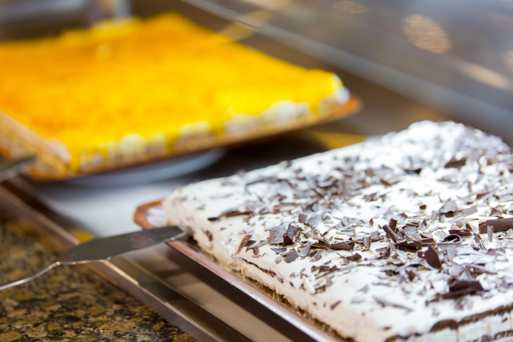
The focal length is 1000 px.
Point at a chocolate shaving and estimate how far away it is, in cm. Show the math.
Position in the image: (461, 288)
Endpoints: (441, 294), (480, 284)
Size in the image = √((480 − 441)² + (294 − 284)²) = 40 px
Physical size ≈ 2.3 cm
Depth = focal length × physical size ÷ size in the image = 1000 × 2.3 ÷ 40 = 57.5 cm
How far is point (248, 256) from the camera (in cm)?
63.8
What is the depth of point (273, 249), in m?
0.631
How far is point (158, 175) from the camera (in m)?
0.863
